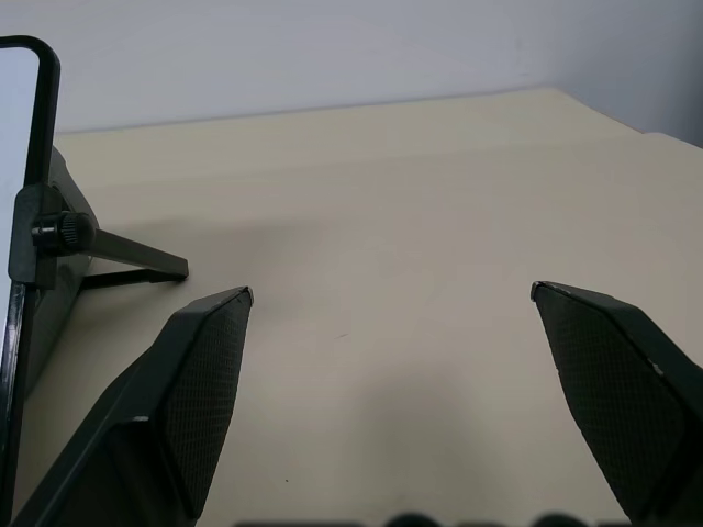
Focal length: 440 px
Say the depth of point 612,430. A rough figure will do. Say it as you would aloud. -> seven centimetres
Tell me how far it is between point 421,439 and point 180,472. A rough figure will do. Say it as you would aloud. -> twelve centimetres
Give the depth of point 646,396 relative to the camera. A rough figure will do. Say it as you would aloud. -> seven centimetres
